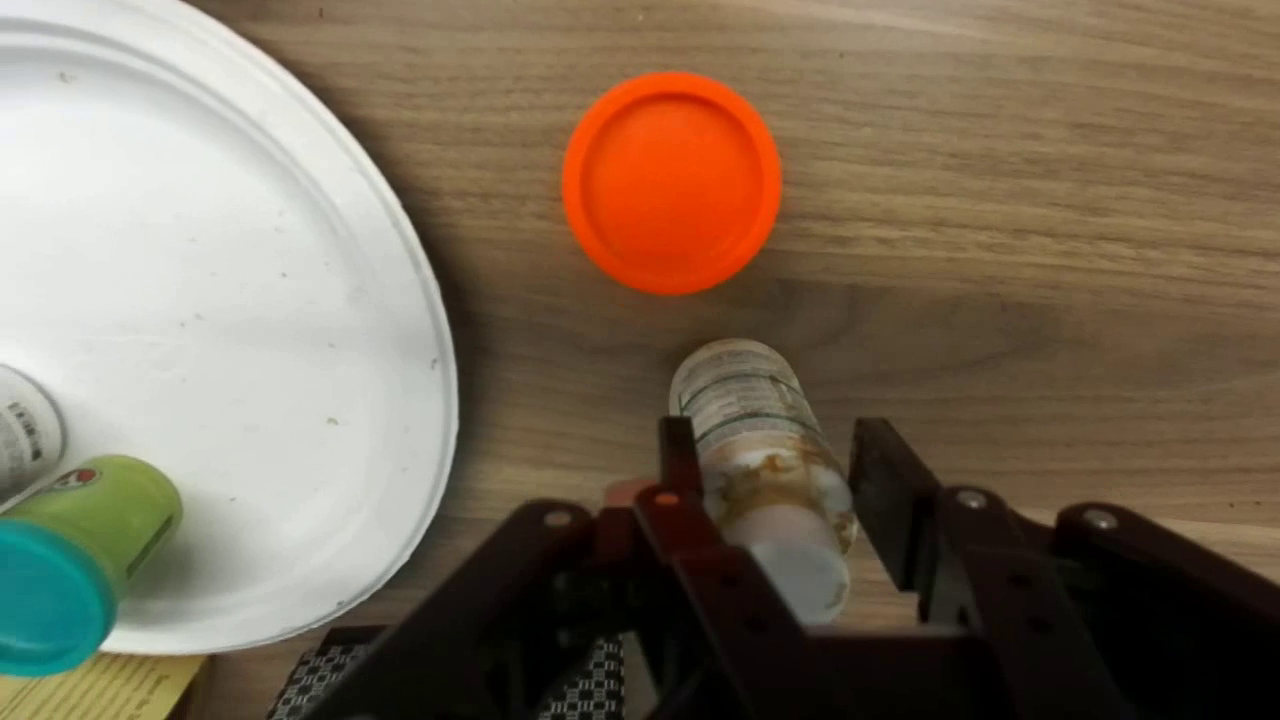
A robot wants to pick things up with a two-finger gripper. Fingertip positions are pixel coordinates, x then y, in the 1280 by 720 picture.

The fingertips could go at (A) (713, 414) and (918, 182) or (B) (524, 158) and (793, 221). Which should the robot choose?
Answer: B

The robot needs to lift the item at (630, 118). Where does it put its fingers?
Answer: [[550, 244], [786, 104]]

